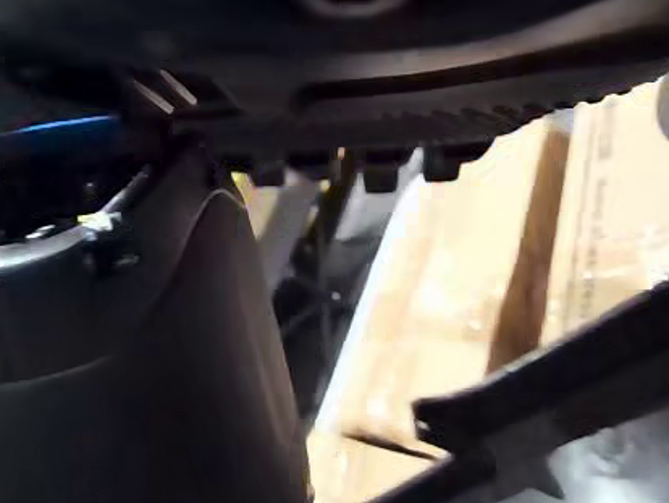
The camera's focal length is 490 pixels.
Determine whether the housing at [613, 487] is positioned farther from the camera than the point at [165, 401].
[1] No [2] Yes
[2]
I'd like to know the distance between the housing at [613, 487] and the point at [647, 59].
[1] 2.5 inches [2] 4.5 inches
[2]
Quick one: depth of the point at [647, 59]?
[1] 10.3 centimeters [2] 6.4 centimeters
[2]
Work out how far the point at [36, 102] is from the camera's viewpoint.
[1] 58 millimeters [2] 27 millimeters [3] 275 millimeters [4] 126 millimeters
[1]
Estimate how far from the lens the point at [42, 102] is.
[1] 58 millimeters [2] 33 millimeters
[1]
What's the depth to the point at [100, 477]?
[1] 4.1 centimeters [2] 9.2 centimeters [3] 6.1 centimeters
[3]
